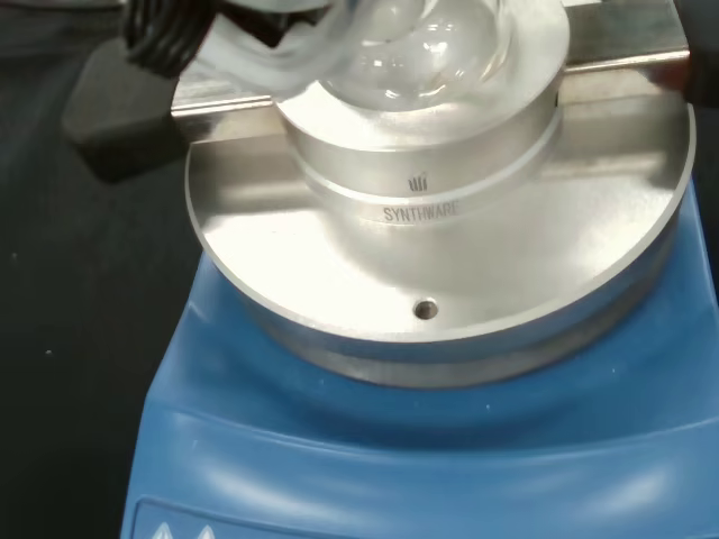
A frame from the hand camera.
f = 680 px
What depth would a depth sensor at the camera report for the silver metal block at column 431, row 170 in millimeters? Reply in plain English.
Answer:
From the lens, the silver metal block at column 431, row 170 is about 163 mm away.
whats closer to the camera the point at column 457, row 171 or the point at column 91, row 76
Reply in plain English.
Answer:
Weighing the point at column 457, row 171 against the point at column 91, row 76 for camera distance, the nearer is the point at column 457, row 171.
How far is the silver metal block at column 431, row 170 away from the point at column 531, row 145 in millimeters? Reply in plain English.
Answer:
The silver metal block at column 431, row 170 and the point at column 531, row 145 are 28 mm apart.
